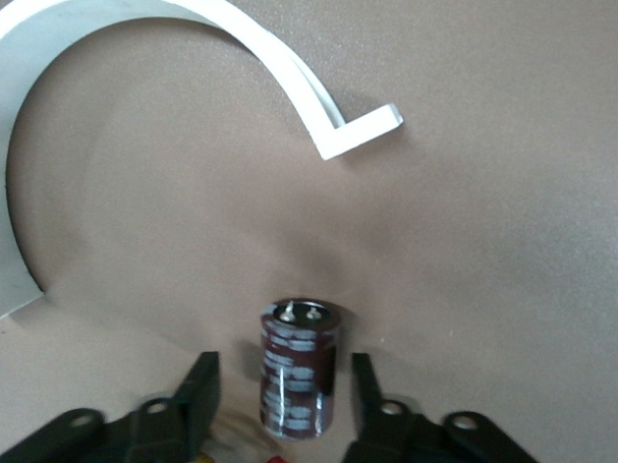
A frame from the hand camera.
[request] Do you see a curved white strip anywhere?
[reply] yes
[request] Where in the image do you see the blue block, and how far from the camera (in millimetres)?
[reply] No blue block in view, so I can't say.
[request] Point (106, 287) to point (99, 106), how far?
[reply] 78 millimeters
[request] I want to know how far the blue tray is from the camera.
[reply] I can't spot any blue tray.
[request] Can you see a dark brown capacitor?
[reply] yes
